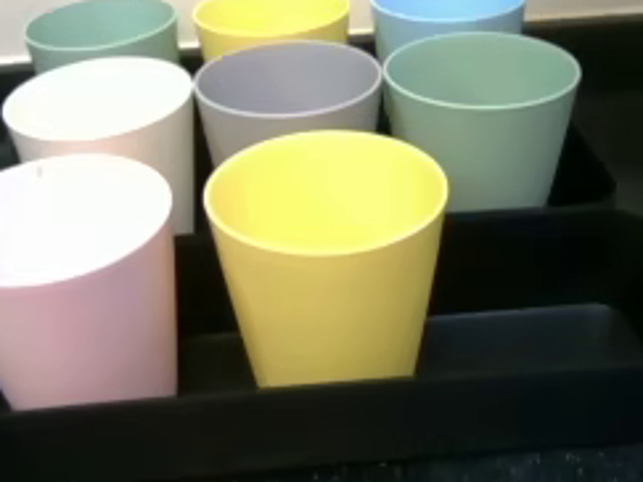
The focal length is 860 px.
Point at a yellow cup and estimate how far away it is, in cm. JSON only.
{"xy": [326, 199], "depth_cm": 31.2}
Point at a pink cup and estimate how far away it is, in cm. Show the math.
Pixel: (51, 234)
Edges: (41, 160), (64, 402)
Apparent size = √((64 − 41)² + (402 − 160)²) = 243 px
Real size ≈ 8.4 cm
Depth = focal length × real size ÷ apparent size = 860 × 8.4 ÷ 243 = 29.7 cm
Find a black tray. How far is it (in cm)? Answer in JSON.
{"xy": [580, 324], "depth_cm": 34.2}
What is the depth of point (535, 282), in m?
0.34
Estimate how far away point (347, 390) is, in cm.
26.6
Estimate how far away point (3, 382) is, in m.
0.27
